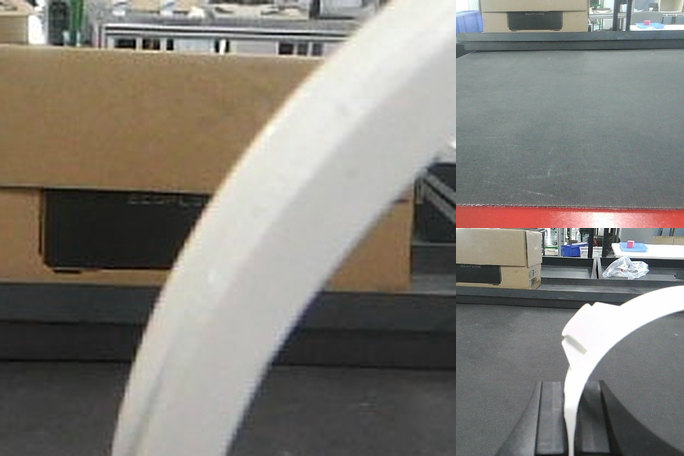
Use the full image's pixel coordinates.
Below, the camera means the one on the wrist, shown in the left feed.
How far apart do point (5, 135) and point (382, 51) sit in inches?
36.16

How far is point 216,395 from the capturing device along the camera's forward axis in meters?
0.083

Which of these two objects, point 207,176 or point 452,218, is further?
point 452,218

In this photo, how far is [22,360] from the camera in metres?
1.008

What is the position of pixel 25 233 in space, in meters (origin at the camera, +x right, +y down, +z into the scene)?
(-0.189, 0.005, 0.997)

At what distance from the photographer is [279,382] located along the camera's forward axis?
100.7 cm

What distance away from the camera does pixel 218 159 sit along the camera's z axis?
1.005 meters

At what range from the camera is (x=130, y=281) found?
3.354 ft

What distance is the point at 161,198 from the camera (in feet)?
3.318

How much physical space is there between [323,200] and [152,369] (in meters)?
0.020

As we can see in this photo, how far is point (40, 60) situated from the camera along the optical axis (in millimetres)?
956

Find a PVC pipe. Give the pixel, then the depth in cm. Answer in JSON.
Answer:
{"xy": [336, 167], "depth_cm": 8.0}

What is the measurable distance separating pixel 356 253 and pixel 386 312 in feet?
0.203

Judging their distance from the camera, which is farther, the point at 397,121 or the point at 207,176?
the point at 207,176

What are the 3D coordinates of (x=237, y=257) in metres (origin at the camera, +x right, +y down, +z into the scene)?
(0.001, 0.002, 0.083)

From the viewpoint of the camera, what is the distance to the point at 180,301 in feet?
0.285

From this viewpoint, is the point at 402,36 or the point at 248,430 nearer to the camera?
the point at 402,36
